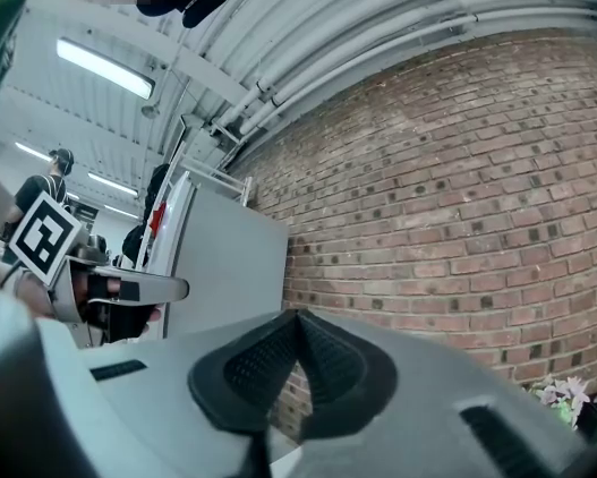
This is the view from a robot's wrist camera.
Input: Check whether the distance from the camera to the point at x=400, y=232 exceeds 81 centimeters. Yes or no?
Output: No.
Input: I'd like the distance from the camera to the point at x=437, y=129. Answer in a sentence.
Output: The distance between the camera and the point at x=437, y=129 comes out to 52.9 centimeters.
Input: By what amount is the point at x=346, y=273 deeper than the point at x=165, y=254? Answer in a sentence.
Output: The depth of the point at x=346, y=273 exceeds that of the point at x=165, y=254 by 25.1 centimeters.
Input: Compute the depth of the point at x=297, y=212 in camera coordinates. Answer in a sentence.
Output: The point at x=297, y=212 has a depth from the camera of 98.6 centimeters.
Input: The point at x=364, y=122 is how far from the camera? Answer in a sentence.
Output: From where the picture was taken, the point at x=364, y=122 is about 80.5 centimeters away.
